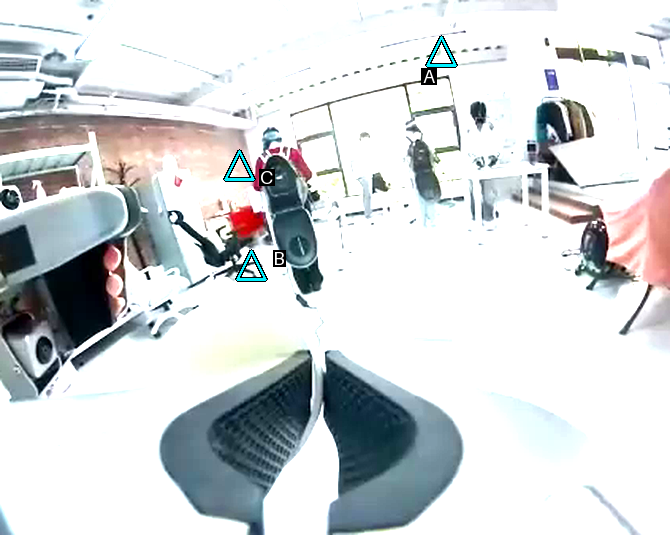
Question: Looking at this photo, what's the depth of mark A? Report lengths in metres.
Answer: 3.20 m

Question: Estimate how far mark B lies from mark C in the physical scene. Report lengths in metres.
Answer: 2.93 m

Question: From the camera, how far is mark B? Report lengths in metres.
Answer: 3.08 m

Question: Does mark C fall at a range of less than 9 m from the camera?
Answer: yep

